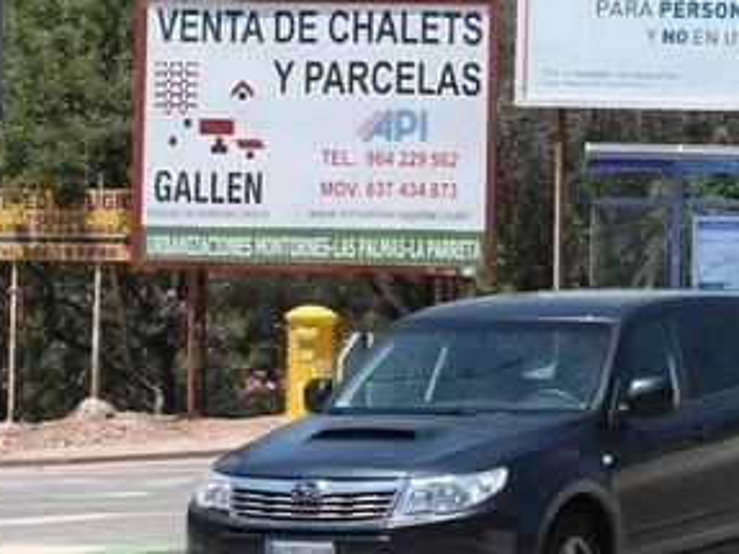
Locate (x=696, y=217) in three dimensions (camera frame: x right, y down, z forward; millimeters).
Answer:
(4481, -815, 32132)

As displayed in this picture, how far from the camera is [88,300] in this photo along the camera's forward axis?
42346 mm

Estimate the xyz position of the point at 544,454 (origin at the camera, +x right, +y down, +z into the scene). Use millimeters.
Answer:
(859, 875, 11577)

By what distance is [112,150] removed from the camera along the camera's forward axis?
3735 centimetres

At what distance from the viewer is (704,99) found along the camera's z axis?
32.6 metres

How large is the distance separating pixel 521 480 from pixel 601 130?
33052mm

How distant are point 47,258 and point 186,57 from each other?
4080mm

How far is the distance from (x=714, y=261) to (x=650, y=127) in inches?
507

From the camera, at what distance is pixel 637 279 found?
115 ft

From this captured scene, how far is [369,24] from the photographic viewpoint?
31.5 m

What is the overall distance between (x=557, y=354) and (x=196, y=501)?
6.84 ft

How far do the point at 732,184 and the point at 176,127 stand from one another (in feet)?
31.6

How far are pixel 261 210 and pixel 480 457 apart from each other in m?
20.9

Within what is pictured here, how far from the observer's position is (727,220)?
3180cm

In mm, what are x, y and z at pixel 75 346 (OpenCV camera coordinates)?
(-5192, 1238, 42887)

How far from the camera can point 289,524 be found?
11.4 meters

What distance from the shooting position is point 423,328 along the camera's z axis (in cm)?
1308

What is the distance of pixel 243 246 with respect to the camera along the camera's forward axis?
3214 cm
